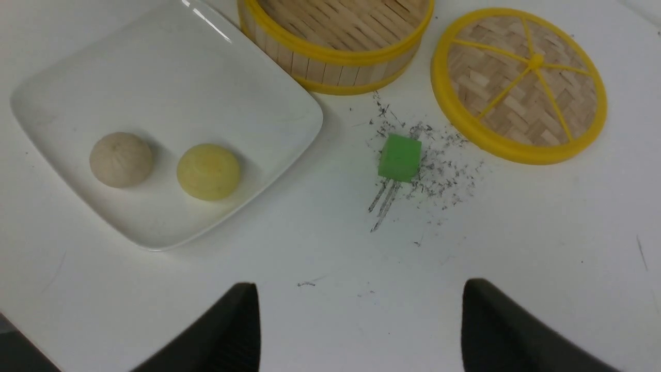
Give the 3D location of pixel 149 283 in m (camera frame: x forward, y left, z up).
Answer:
(0.400, 0.155, -0.078)

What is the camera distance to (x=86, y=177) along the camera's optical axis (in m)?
0.428

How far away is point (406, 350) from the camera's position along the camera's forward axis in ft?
1.332

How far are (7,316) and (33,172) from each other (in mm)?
128

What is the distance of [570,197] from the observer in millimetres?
489

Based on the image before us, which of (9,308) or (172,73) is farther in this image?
(172,73)

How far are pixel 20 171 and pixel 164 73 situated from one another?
160 mm

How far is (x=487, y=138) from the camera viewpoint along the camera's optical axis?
0.481 m

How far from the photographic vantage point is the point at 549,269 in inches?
17.89

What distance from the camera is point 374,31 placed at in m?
0.462

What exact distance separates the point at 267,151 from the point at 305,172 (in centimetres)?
4.4

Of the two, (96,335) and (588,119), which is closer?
(96,335)

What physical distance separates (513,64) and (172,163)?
365 millimetres

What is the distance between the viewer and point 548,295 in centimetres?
44.4

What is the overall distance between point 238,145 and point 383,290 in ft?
0.646

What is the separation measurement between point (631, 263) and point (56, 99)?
1.925ft

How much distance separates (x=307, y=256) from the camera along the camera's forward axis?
42.7 centimetres

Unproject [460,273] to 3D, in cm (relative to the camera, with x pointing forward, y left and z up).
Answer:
(44.1, -12.1, -7.6)

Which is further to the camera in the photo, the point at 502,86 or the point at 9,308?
the point at 502,86

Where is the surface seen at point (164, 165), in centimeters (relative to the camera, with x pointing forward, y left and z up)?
(44.3, 15.7, 2.6)

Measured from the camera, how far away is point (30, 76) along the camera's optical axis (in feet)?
1.503
